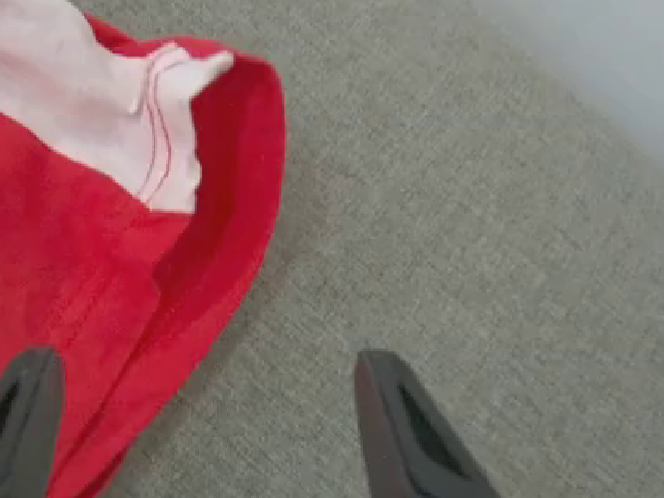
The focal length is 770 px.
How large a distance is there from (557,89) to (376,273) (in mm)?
110

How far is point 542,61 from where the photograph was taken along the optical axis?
39.7 centimetres

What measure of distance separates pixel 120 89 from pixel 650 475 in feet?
0.61

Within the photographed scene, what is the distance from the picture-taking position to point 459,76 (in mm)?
265

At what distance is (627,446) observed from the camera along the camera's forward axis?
0.23 m

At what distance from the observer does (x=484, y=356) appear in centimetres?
22.4

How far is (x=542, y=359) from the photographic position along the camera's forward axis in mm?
233

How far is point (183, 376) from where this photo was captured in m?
0.18

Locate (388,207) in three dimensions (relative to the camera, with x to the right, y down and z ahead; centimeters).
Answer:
(1.6, -1.2, 23.1)

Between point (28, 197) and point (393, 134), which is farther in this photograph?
point (393, 134)

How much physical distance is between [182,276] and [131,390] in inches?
1.28

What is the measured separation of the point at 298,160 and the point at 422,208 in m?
0.04

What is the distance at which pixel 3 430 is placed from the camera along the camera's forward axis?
0.279 ft

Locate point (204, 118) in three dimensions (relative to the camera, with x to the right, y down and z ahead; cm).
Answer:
(-3.5, -3.5, 20.5)

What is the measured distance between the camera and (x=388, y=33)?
0.848 ft

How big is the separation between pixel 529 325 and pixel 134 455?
0.403ft

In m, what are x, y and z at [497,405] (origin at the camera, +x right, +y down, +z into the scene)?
(0.045, 0.044, 0.220)

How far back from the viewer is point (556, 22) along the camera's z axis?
1.237 feet
